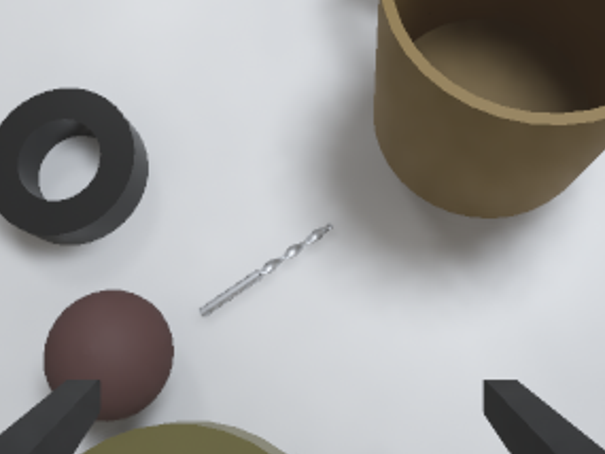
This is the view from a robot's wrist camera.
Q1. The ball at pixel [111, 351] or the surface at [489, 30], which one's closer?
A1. the ball at pixel [111, 351]

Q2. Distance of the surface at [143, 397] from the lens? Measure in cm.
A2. 23.6 cm

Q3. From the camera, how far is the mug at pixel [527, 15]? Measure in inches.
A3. 10.7 in

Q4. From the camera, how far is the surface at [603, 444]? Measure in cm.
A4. 25.0 cm

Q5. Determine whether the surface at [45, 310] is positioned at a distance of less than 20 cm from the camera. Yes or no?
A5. no

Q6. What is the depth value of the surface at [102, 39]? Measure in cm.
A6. 29.7 cm

